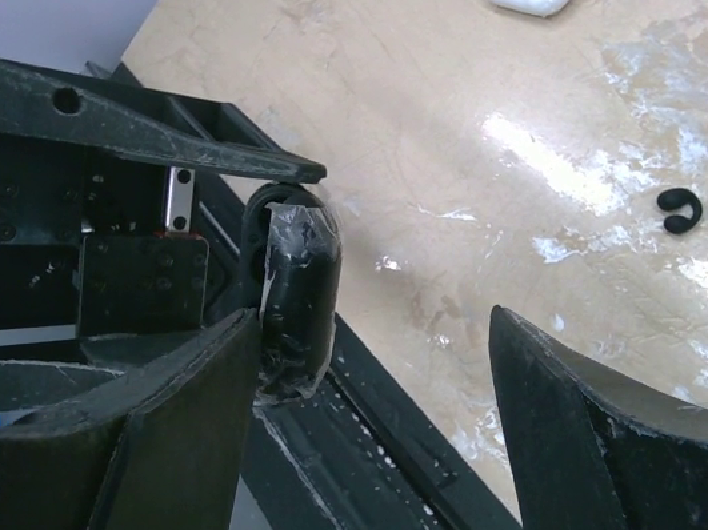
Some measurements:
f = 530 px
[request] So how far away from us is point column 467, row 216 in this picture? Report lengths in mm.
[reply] approximately 368 millimeters
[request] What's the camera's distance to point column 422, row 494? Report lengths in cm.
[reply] approximately 35.0 centimeters
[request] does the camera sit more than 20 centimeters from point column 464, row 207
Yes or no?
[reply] yes
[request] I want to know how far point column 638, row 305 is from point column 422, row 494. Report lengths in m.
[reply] approximately 0.185 meters
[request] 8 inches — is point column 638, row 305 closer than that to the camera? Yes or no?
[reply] no
